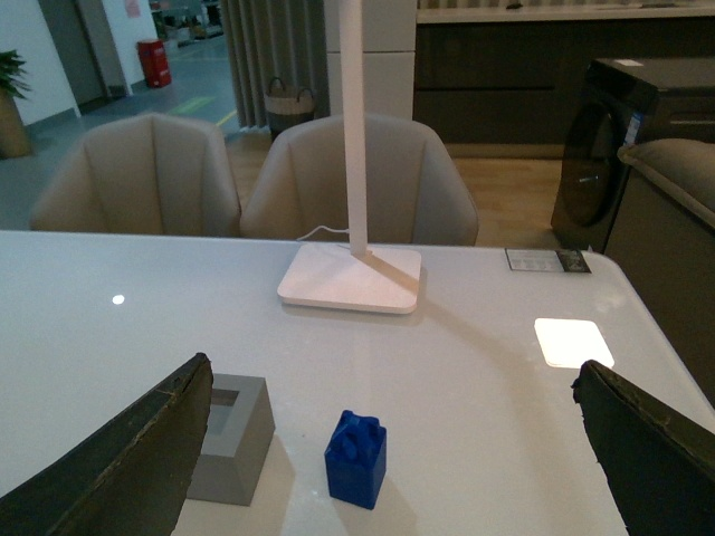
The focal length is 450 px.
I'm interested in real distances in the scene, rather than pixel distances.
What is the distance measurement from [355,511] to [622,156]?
1.598 meters

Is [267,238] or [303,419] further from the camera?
[267,238]

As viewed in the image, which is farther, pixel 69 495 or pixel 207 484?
pixel 207 484

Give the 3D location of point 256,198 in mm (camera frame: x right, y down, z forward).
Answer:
(-212, -157, 930)

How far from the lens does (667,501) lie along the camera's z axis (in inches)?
2.95

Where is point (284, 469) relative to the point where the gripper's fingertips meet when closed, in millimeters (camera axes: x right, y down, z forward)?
(-79, 168, 329)

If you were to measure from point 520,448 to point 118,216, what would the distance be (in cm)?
94.3

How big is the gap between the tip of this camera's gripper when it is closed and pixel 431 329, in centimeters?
53.2

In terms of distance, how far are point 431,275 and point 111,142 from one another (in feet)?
2.485

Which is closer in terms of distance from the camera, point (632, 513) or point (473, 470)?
point (632, 513)

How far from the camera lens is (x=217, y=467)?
14.50 inches

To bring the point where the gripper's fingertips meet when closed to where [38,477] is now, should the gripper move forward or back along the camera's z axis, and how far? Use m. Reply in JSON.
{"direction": "back", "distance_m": 0.036}

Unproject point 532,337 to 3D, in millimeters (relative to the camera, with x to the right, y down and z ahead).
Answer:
(238, 88, 605)

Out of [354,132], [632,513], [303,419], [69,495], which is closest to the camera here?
[69,495]

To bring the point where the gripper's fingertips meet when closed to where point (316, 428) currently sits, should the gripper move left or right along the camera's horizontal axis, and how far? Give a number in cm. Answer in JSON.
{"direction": "left", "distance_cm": 5.2}

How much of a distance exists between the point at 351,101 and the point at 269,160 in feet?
1.268

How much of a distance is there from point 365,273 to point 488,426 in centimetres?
31.8

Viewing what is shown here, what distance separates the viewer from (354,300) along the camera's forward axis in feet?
2.147

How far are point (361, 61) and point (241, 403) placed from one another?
441 millimetres

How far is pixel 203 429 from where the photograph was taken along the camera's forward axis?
0.311 feet

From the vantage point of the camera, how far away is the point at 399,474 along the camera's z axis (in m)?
0.426

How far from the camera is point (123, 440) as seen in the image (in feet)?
0.233

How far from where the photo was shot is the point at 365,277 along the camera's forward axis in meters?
0.704

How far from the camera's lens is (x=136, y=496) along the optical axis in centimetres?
7.1

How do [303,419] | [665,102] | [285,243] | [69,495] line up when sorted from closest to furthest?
[69,495], [303,419], [285,243], [665,102]

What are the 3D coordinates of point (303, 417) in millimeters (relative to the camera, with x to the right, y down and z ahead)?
(-60, 157, 484)

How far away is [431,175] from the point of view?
0.916m
